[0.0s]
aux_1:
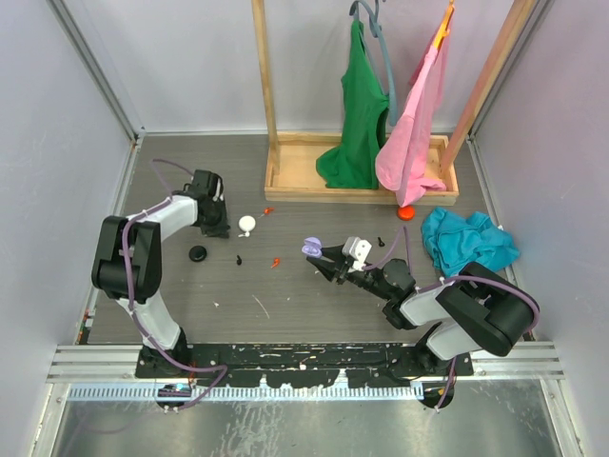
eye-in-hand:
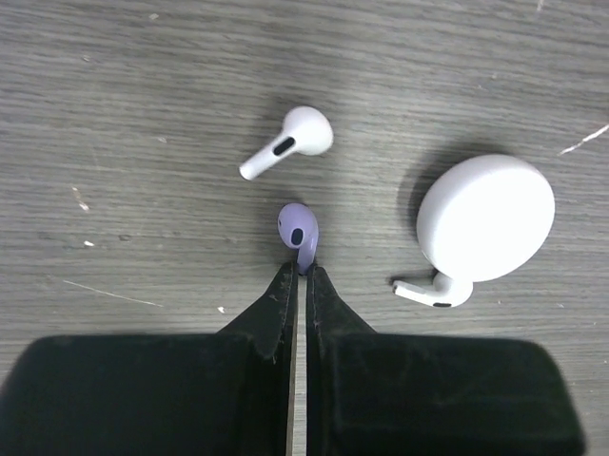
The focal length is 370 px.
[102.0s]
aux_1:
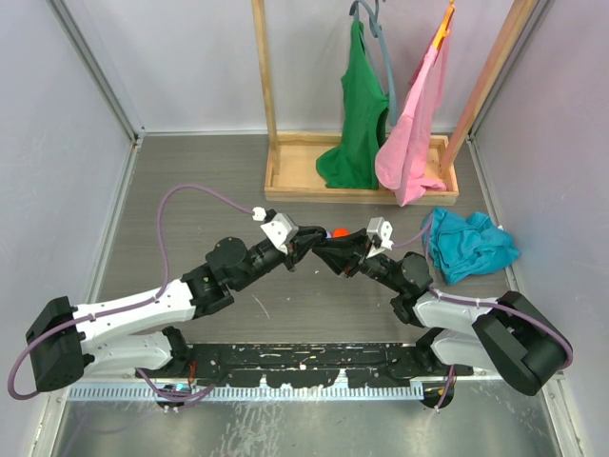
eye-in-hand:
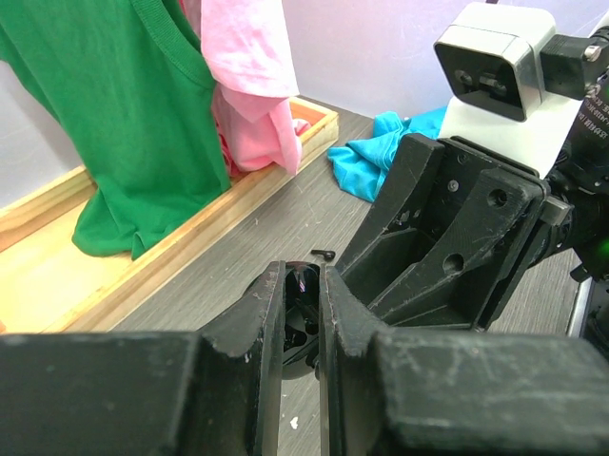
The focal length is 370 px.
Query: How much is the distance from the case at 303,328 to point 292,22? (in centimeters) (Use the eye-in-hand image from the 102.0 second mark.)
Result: 72.2 centimeters
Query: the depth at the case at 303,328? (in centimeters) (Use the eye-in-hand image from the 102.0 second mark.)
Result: 16.1 centimeters
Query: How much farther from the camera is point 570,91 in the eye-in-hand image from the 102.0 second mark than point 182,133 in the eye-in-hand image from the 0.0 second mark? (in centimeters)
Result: 2.8 centimeters
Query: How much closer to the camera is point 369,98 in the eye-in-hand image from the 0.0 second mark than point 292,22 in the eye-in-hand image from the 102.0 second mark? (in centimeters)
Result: 60.4 centimeters
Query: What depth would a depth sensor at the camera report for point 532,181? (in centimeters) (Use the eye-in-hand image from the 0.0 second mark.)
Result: 12.5 centimeters
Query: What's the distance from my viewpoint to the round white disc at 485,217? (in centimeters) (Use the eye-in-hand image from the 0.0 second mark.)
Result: 12.8 centimeters
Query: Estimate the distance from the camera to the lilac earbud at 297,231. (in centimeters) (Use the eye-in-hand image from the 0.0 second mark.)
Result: 13.5 centimeters
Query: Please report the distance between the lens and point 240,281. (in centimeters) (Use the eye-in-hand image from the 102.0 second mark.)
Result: 46.3 centimeters
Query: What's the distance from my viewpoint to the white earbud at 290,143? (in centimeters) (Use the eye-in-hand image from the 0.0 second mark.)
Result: 11.3 centimeters
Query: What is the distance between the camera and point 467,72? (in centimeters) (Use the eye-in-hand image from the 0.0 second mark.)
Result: 12.2 centimeters
